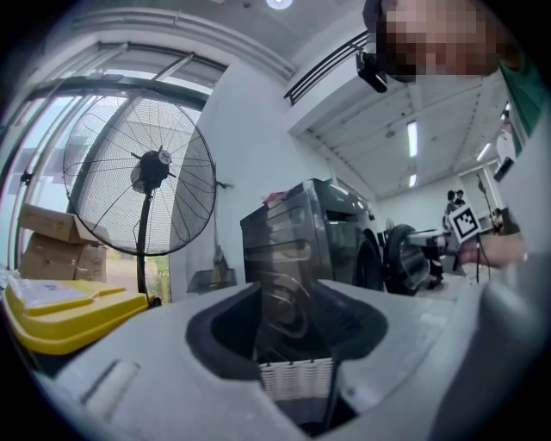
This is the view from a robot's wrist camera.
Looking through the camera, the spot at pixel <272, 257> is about 44.0cm away.
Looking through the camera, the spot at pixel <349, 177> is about 321.2cm away.
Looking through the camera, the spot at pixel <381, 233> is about 237.5cm away.
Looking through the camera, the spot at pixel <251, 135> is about 125.9cm away.
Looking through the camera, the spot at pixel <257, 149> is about 126.5cm away.
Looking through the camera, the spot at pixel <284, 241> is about 39.7cm away.
